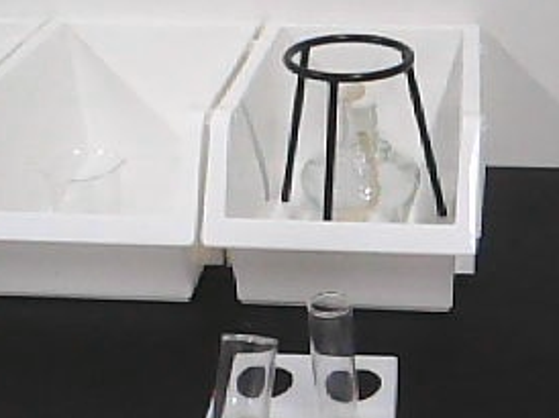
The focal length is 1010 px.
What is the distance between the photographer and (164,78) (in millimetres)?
767

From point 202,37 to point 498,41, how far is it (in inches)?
8.48

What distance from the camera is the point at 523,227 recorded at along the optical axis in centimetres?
67.7

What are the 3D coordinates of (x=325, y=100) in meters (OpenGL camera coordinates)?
(0.029, 0.068, -0.635)

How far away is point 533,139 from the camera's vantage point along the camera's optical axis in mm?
754

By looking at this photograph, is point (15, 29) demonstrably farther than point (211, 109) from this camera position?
Yes

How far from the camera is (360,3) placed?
0.73 m

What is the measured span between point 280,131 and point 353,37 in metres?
0.09

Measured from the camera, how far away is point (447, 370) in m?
0.54

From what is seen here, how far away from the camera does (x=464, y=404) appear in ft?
1.68

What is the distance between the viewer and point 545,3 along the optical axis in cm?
70.6

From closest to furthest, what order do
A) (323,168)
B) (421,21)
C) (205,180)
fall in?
(205,180) < (323,168) < (421,21)

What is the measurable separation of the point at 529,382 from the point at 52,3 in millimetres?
455

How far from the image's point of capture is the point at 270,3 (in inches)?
29.11

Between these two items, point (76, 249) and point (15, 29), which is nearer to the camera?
point (76, 249)

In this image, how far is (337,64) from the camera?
64.8 centimetres

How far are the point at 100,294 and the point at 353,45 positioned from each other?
0.741ft

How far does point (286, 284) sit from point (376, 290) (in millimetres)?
53

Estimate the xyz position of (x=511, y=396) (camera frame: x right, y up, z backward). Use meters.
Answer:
(0.122, -0.099, -0.517)

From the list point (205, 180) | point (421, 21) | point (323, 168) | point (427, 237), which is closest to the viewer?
point (427, 237)

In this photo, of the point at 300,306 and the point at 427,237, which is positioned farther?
the point at 300,306

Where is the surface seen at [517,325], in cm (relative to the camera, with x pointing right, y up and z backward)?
(13.8, -6.8, -57.5)

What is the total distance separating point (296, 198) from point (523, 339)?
8.22 inches
